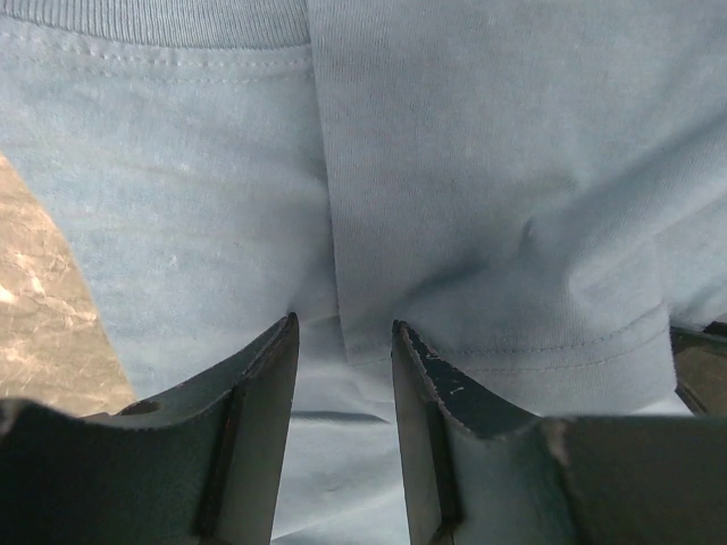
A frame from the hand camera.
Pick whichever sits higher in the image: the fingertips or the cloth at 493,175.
the cloth at 493,175

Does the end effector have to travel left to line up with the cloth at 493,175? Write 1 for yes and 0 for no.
0

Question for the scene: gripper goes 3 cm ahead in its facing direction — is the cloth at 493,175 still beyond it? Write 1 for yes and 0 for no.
0

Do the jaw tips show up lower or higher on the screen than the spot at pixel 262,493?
higher

